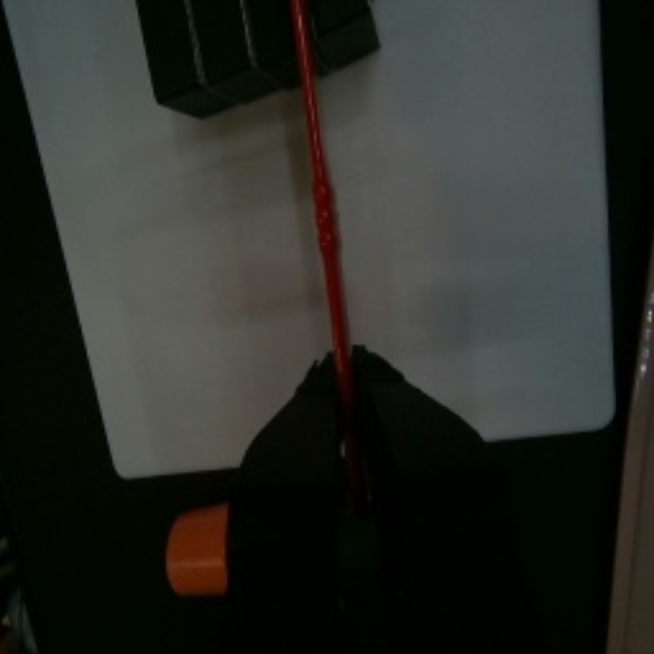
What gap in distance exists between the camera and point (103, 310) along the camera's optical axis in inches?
9.10

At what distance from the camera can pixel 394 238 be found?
18.6 cm

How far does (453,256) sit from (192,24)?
0.128m

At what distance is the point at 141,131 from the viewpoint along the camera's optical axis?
0.672 ft

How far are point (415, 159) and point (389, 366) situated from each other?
9.0 cm

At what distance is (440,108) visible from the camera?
0.561ft

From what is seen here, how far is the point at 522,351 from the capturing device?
182 mm

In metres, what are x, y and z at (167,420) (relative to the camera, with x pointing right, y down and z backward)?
(-0.096, 0.041, -0.235)

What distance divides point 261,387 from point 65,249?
0.430ft

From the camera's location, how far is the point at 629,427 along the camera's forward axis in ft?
0.563

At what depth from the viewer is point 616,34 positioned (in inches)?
5.99

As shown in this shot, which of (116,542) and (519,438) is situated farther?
(116,542)

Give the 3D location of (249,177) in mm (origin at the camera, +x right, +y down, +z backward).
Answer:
(-40, -55, -196)

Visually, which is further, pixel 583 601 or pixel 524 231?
pixel 583 601

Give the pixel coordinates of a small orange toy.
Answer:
(200, 545)

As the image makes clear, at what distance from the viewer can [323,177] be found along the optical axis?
0.366 feet

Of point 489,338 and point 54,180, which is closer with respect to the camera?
point 489,338

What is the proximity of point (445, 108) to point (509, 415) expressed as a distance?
109 mm
